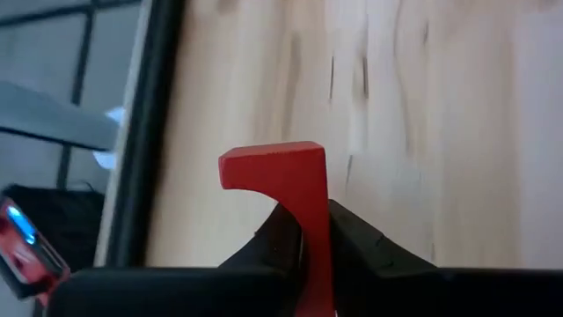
Compared with the spot at pixel column 309, row 261, is the spot at pixel column 142, row 92 closer to the camera? (yes/no)
Answer: No
I'd like the distance from the camera to the spot at pixel column 134, row 180. Reply in plain English.
Answer: Measured from the camera, the spot at pixel column 134, row 180 is 194mm away.
In this picture, how far from the camera is the spot at pixel column 328, row 17? Reply in plain English.
Answer: The z-distance from the camera to the spot at pixel column 328, row 17 is 182mm.
Checking: how far is the spot at pixel column 349, row 119 from my camera right now? Reply in plain English.
Answer: The spot at pixel column 349, row 119 appears at a camera distance of 169mm.
Let me check the distance from the spot at pixel column 142, row 92 to the spot at pixel column 134, row 180. Reply in plain English.
Answer: The straight-line distance between the spot at pixel column 142, row 92 and the spot at pixel column 134, row 180 is 62mm.
Give me the range from the camera to the spot at pixel column 461, row 173. Reply in plain English.
Answer: The spot at pixel column 461, row 173 is at a depth of 148mm.
how far away is the spot at pixel column 234, row 180 from the camera in this shot
Reply in plain English.
Answer: From the lens, the spot at pixel column 234, row 180 is about 80mm away.
What's the 3D distance the spot at pixel column 349, row 119 to the spot at pixel column 309, row 261? Reply in plain English.
Answer: The spot at pixel column 309, row 261 lies at a distance from the spot at pixel column 349, row 119 of about 106mm.
